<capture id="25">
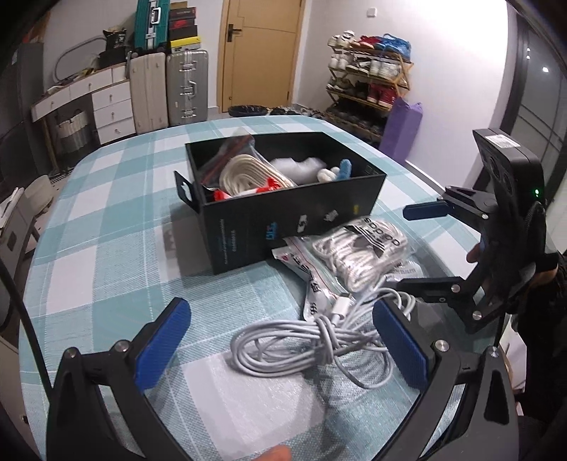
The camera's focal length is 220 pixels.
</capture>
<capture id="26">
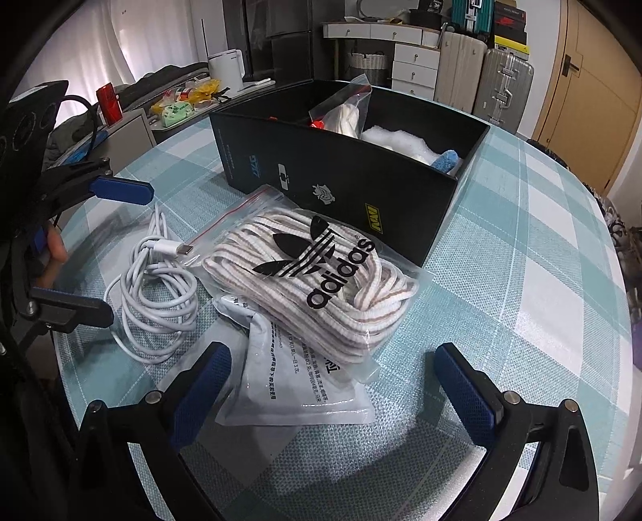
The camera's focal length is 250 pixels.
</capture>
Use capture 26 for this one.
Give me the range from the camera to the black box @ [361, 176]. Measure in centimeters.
10.6 centimetres.

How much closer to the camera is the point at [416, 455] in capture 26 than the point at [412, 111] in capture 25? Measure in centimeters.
95.9 centimetres.

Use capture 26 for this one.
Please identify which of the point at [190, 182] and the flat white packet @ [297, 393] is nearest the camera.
The flat white packet @ [297, 393].

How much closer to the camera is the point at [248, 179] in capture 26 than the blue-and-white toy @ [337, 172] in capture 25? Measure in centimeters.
6.8 centimetres.

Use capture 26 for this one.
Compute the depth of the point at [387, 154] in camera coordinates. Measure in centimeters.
8.9 centimetres.

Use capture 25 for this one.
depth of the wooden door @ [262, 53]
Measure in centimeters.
174.5 centimetres.

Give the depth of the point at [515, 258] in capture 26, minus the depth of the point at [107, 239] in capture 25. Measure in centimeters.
-3.4 centimetres.

